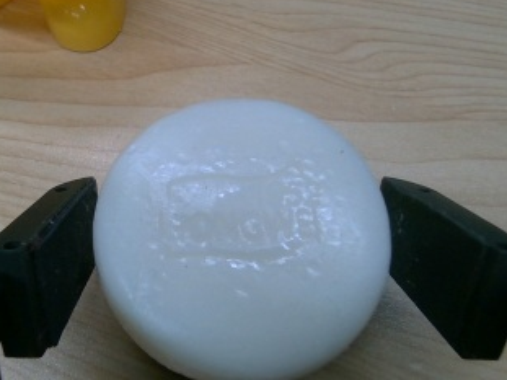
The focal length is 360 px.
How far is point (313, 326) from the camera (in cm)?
6.5
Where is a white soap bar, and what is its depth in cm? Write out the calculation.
Pixel: (242, 227)
Edges: (93, 238), (388, 238)
Size in the image = 388 - 93 = 295 px
Real size ≈ 5.5 cm
Distance from the camera = focal length * real size / size in the image = 360 * 5.5 / 295 = 6.7 cm
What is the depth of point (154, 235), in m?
0.072
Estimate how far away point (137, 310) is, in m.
0.068
